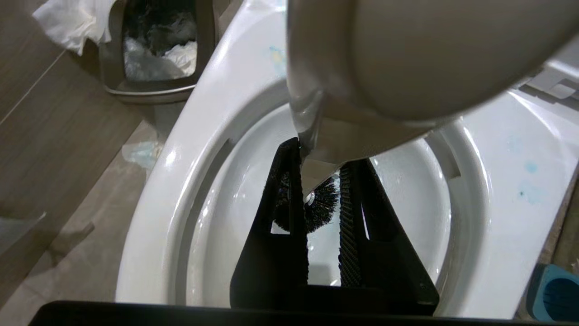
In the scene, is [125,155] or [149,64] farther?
[125,155]

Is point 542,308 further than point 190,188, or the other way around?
point 542,308

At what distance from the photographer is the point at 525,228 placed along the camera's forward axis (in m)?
0.277

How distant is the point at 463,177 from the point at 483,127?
0.059m

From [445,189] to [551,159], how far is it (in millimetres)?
105

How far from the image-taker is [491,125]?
0.297m

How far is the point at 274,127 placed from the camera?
378 mm

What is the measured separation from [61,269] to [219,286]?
54.5 cm

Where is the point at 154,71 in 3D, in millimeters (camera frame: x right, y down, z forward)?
(-238, -162, 503)

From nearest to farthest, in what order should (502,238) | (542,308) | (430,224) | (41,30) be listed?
(502,238) → (430,224) → (41,30) → (542,308)

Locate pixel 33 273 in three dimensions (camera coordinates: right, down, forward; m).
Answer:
(-0.581, 0.246, 0.648)

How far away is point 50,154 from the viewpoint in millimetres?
559

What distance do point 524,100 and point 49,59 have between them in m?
0.675

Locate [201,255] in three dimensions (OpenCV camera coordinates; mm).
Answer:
(-100, 102, 326)

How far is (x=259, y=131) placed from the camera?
0.366 meters

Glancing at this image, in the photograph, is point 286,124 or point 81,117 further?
point 81,117

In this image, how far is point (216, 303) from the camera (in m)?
0.333

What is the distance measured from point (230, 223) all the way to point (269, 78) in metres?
0.189

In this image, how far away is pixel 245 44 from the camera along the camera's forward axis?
0.316 m

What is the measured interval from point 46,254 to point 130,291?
59.6 centimetres

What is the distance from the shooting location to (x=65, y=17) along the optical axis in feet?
1.457

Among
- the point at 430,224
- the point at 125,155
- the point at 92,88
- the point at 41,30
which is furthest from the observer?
the point at 125,155

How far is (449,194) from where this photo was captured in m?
0.353
